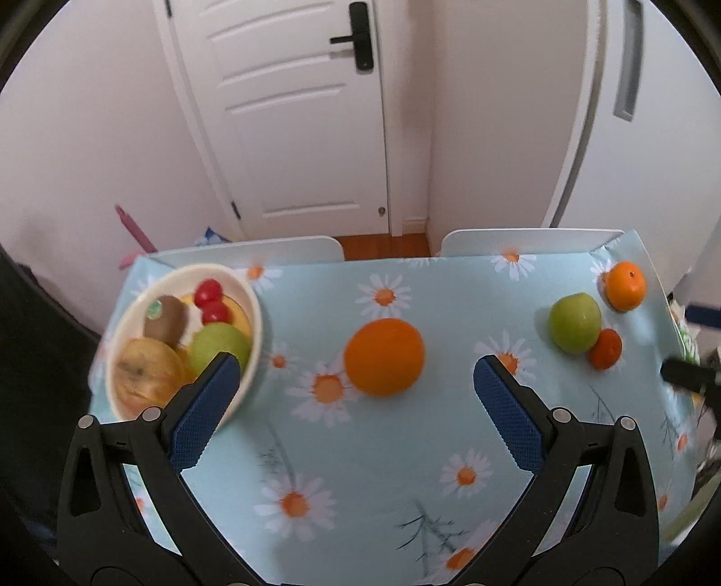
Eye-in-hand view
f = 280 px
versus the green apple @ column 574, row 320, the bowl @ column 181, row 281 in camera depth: farther
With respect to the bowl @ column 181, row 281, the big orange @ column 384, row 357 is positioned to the right in the frame.
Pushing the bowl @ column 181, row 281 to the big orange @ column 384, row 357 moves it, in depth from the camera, closer
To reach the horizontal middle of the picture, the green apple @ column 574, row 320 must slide left.
